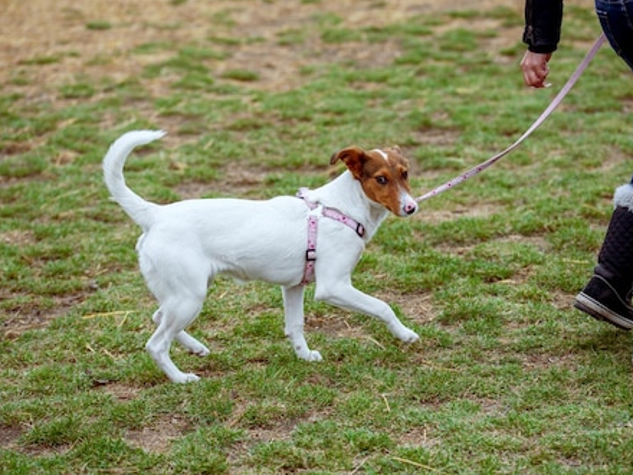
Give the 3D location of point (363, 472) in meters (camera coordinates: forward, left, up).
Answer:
(3.75, -0.18, -0.92)

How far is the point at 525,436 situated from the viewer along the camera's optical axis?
12.9 ft

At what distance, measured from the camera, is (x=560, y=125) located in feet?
26.1

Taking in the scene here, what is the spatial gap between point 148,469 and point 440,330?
1.78m

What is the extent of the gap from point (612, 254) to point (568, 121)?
11.7 feet

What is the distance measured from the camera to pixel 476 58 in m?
9.90

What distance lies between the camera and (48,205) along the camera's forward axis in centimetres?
695

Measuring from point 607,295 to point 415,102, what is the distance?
4.39m

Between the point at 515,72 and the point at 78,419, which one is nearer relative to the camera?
the point at 78,419

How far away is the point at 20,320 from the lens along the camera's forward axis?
5457 millimetres

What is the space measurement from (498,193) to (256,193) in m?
1.73

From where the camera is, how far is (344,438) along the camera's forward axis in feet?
13.1

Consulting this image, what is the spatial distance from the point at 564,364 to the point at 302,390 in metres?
1.26

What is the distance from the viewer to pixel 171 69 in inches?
394

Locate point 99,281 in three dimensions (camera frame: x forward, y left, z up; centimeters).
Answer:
(585, 130, -26)

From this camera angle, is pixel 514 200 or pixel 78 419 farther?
pixel 514 200

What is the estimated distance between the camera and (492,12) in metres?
11.3

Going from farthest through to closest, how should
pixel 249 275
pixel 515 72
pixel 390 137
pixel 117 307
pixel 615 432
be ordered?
pixel 515 72
pixel 390 137
pixel 117 307
pixel 249 275
pixel 615 432

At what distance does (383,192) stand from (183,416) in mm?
1382

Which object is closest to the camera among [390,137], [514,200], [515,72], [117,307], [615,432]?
[615,432]

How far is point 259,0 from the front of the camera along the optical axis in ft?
41.3

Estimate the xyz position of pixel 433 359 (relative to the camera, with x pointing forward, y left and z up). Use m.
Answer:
(4.73, -0.58, -0.60)

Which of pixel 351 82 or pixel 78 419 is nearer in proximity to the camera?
pixel 78 419
